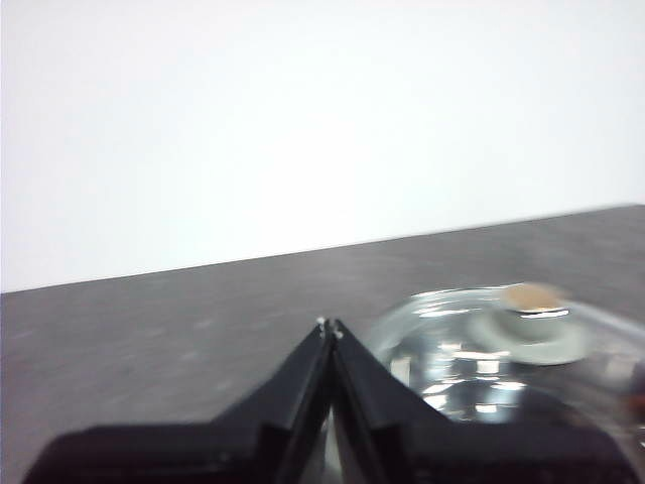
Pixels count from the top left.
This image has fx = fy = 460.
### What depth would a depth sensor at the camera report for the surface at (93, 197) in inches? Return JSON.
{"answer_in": 28.9}

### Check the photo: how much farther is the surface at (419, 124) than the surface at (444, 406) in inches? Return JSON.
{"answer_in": 17.7}

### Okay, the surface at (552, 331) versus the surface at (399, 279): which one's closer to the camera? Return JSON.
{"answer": "surface at (552, 331)"}

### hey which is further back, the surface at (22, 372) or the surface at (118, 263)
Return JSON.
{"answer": "surface at (118, 263)"}

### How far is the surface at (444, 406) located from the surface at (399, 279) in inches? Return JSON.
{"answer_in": 13.9}

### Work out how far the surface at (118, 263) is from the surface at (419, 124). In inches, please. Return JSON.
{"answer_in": 22.9}

